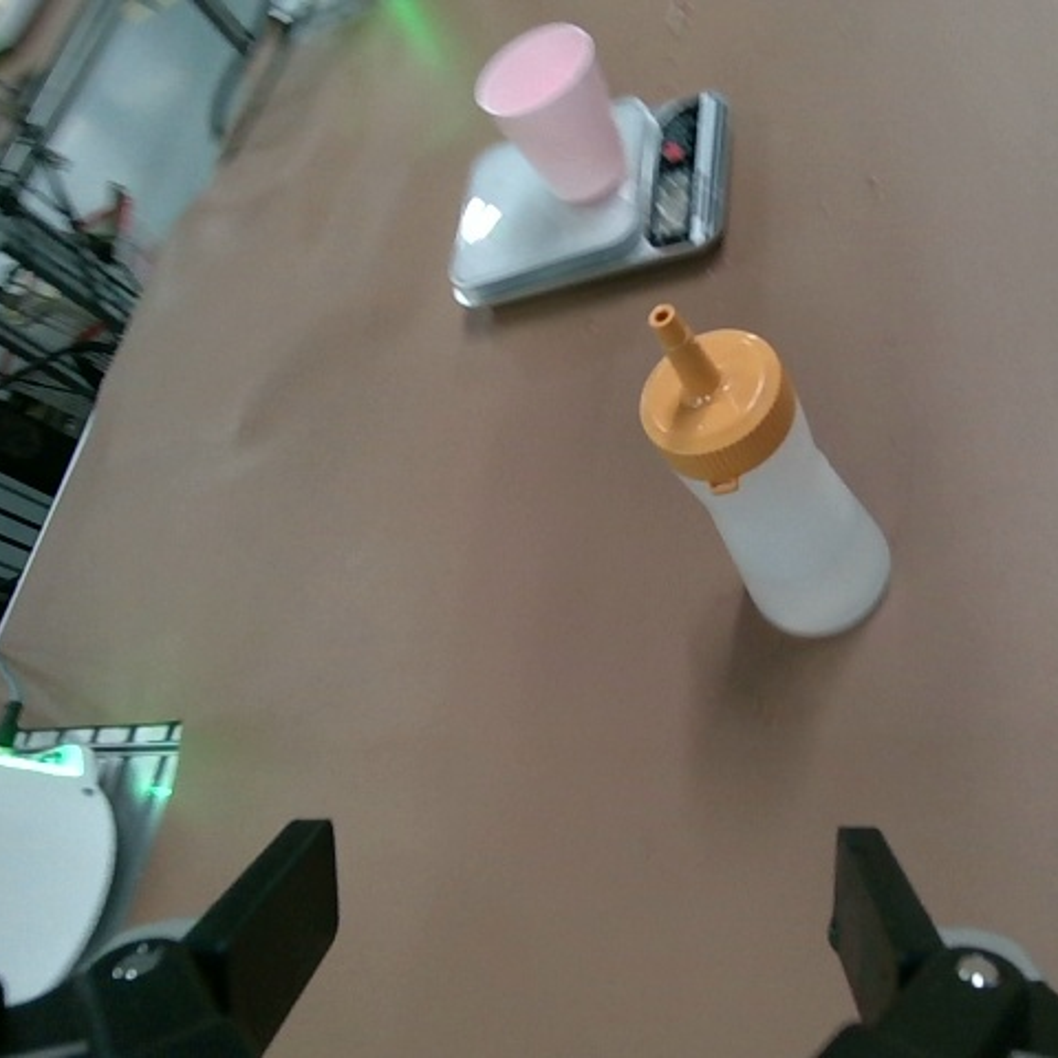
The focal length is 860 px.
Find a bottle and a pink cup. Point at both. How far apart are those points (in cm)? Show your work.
Bottle: at (719, 408), depth ≈ 29.2 cm
Pink cup: at (543, 93), depth ≈ 50.8 cm
Offset in the image plane ≈ 23.8 cm
Depth offset = 50.8 - 29.2 = 21.6 cm
Straight-line distance = √(offset in the image plane² + depth offset²) = √(23.8² + 21.6²) = 32.1 cm
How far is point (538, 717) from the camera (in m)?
0.46
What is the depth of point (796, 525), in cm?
33.6
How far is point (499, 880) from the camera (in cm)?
42.4
